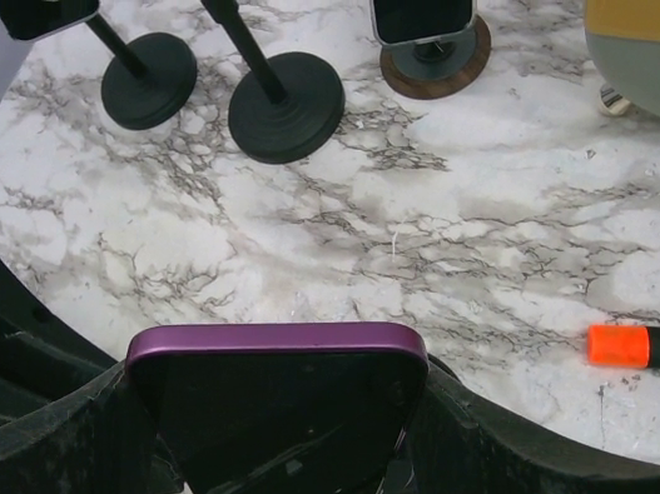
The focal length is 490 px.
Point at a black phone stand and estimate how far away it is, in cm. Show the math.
Pixel: (435, 69)
Endpoints: (388, 81), (490, 47)
Apparent span = sqrt((490 - 388)**2 + (81 - 47)**2) = 108 px
Physical span ~ 8.8 cm
Depth = focal length * physical span / apparent span = 490 * 8.8 / 108 = 39.9 cm
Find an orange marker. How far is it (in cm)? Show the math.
Pixel: (638, 347)
Endpoints: (641, 368), (643, 327)
Apparent span = sqrt((643 - 641)**2 + (368 - 327)**2) = 41 px
Physical span ~ 2.7 cm
Depth = focal length * physical span / apparent span = 490 * 2.7 / 41 = 32.3 cm
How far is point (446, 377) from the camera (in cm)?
11.9
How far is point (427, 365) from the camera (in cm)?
11.4
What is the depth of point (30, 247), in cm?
52.4
